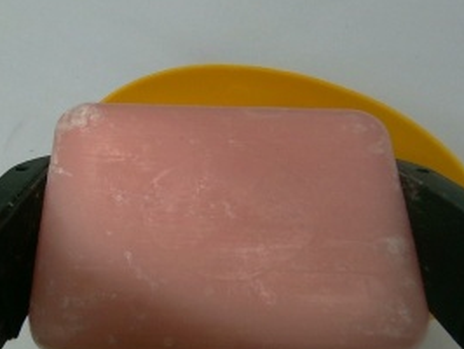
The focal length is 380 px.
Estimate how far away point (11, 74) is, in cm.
23.7
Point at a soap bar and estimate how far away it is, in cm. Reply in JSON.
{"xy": [227, 239], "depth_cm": 7.3}
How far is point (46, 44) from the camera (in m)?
0.24
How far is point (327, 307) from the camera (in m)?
0.07
